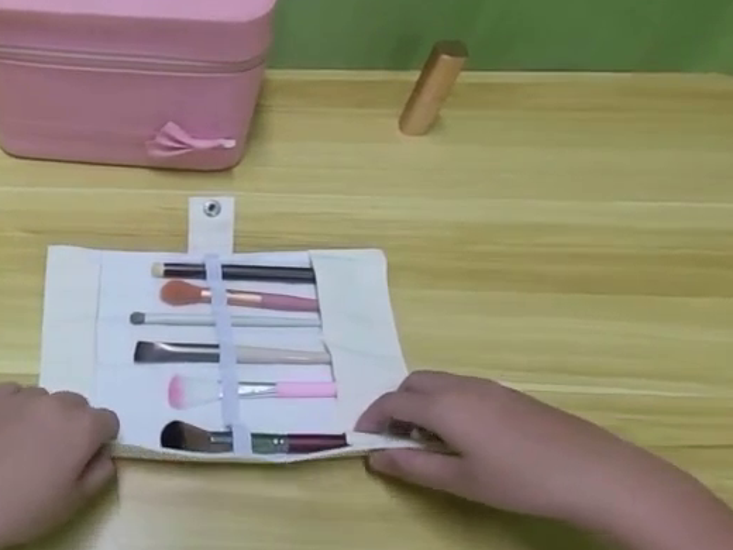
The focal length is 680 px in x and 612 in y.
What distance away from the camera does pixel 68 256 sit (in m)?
0.43

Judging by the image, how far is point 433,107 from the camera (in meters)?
0.57

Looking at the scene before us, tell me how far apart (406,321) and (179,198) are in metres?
0.19

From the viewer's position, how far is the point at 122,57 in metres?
0.44

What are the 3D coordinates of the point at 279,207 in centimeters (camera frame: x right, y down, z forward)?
(-6.1, -5.5, 51.7)

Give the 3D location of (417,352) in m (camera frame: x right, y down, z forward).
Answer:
(0.032, 0.056, 0.475)

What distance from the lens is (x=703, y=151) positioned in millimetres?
661

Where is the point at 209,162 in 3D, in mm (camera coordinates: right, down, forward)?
(-113, -94, 517)

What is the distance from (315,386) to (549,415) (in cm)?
13.3

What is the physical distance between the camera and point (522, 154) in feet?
2.00

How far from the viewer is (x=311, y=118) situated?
582 mm

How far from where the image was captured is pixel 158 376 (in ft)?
1.31

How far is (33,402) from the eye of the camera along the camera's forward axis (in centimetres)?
29.4

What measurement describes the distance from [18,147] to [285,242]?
21.7cm

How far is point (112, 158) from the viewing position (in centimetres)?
49.7

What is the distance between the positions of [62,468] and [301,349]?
0.633ft
